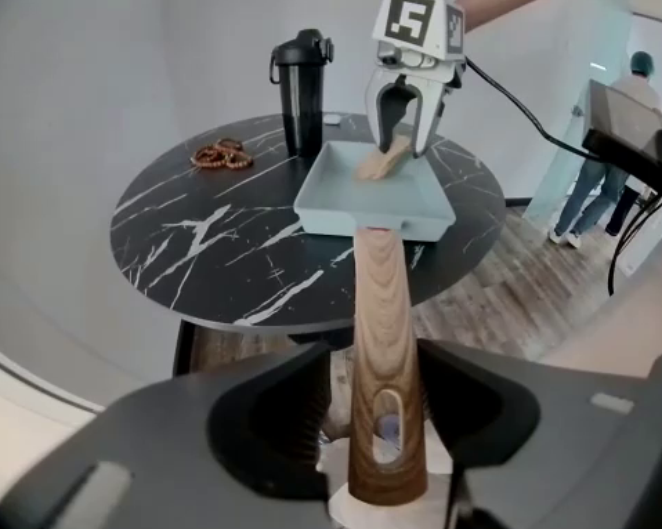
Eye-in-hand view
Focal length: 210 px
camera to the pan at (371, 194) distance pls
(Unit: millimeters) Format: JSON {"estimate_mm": 265}
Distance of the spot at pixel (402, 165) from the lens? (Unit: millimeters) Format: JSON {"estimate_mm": 286}
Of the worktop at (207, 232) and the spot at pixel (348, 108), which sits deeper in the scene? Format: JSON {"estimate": "spot at pixel (348, 108)"}
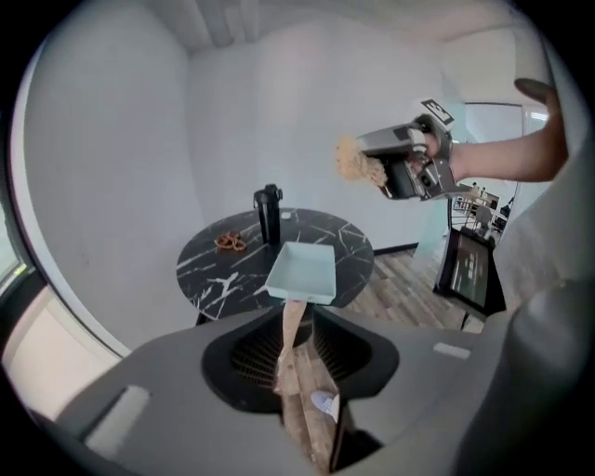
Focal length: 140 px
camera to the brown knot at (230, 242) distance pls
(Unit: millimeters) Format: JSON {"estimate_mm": 536}
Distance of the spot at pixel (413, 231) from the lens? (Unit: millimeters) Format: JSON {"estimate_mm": 1445}
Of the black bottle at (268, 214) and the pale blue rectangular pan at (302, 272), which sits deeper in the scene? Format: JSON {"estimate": "black bottle"}
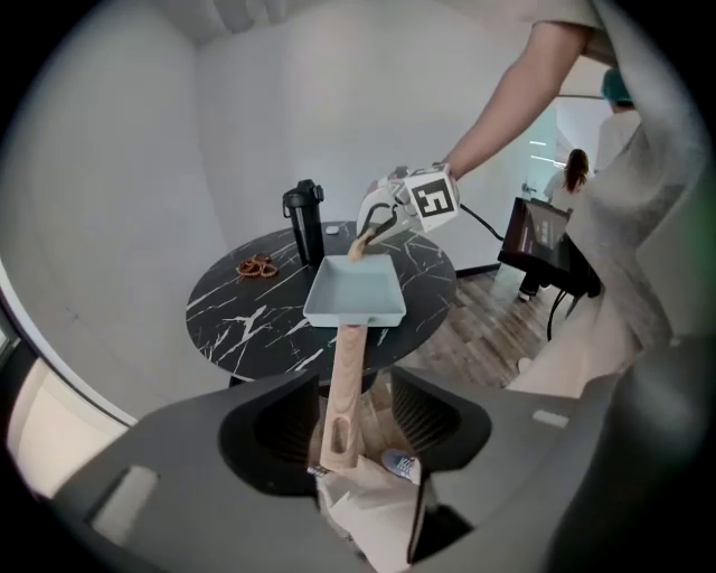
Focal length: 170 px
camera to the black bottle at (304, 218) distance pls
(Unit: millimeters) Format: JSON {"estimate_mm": 383}
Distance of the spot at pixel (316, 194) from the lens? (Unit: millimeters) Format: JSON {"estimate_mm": 360}
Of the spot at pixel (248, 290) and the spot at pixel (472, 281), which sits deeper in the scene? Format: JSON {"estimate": "spot at pixel (472, 281)"}
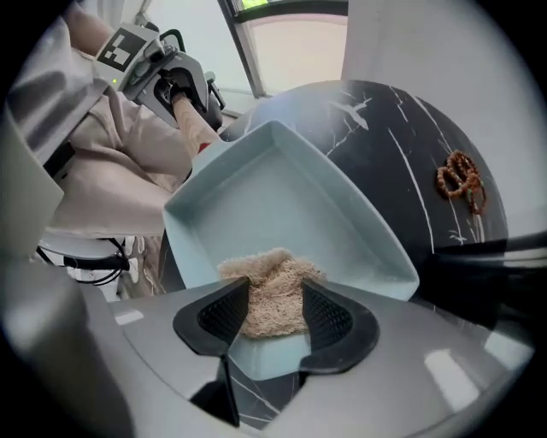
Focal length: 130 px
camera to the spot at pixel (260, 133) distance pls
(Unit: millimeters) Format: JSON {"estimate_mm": 124}
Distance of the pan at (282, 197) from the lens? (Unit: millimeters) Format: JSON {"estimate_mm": 131}
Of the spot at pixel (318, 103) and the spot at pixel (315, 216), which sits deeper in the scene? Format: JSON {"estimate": "spot at pixel (318, 103)"}
